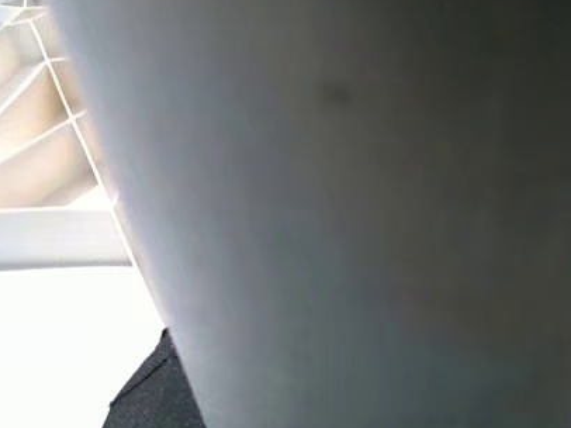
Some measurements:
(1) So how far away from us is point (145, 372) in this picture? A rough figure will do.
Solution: 7 centimeters
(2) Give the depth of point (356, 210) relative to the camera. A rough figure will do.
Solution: 6 centimeters
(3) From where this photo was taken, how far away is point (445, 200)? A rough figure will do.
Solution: 6 centimeters
